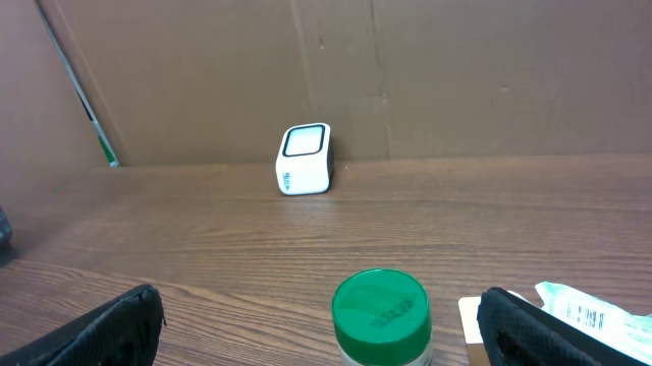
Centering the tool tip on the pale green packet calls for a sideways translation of 18.7cm right.
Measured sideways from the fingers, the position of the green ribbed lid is 3.8cm right.
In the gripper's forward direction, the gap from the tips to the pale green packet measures 7.8cm.
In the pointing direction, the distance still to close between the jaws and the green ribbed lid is 9.4cm.
